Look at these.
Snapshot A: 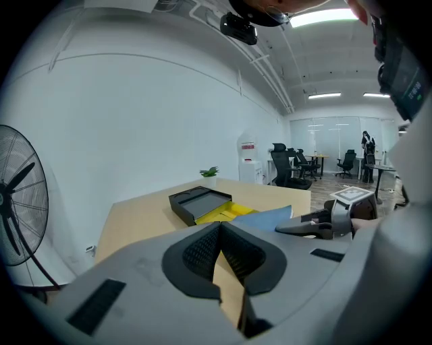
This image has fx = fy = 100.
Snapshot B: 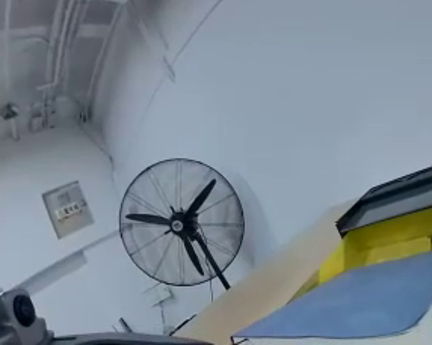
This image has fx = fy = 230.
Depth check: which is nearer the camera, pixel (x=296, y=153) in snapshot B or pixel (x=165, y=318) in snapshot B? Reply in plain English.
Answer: Of pixel (x=165, y=318) in snapshot B and pixel (x=296, y=153) in snapshot B, the one nearer the lens is pixel (x=296, y=153) in snapshot B.
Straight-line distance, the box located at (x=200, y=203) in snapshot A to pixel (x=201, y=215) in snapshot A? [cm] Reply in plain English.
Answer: The Euclidean distance from the box located at (x=200, y=203) in snapshot A to pixel (x=201, y=215) in snapshot A measures 9.6 centimetres.
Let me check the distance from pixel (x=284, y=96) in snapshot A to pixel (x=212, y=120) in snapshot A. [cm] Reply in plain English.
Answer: The vector from pixel (x=284, y=96) in snapshot A to pixel (x=212, y=120) in snapshot A has a length of 312.2 centimetres.
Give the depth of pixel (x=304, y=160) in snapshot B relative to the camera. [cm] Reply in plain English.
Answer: The range from the camera to pixel (x=304, y=160) in snapshot B is 107.3 centimetres.
